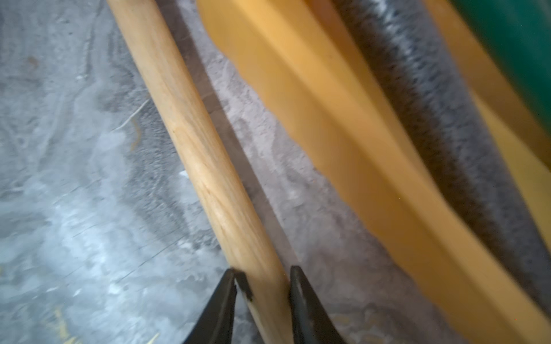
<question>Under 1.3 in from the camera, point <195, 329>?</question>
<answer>No.</answer>
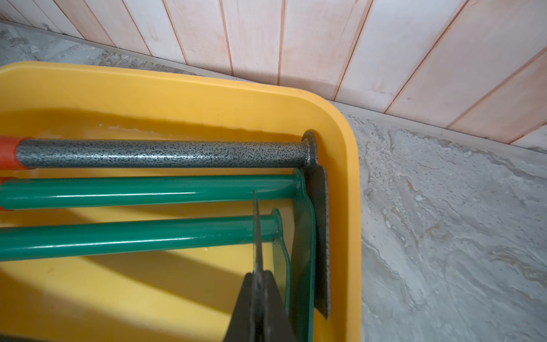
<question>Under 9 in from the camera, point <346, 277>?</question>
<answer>Yes.</answer>
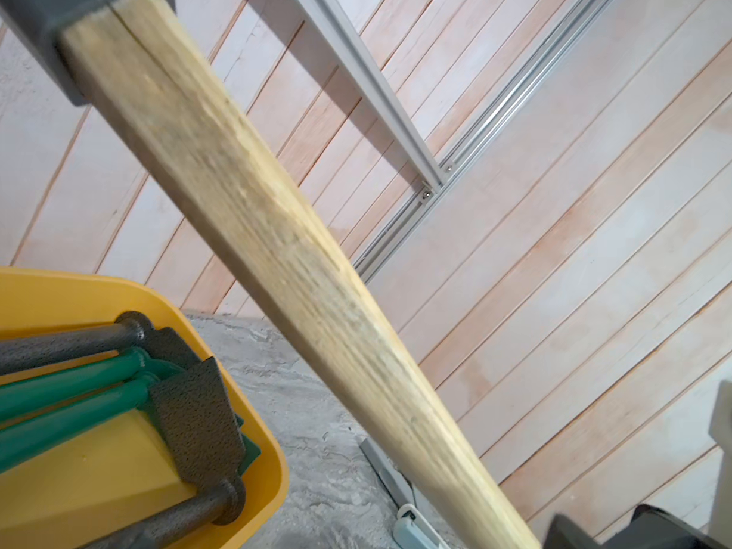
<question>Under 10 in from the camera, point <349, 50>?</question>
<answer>No.</answer>
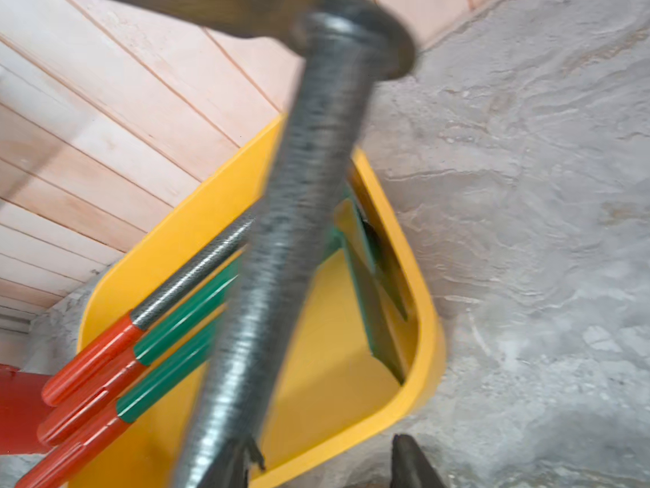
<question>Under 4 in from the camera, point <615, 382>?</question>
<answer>No.</answer>
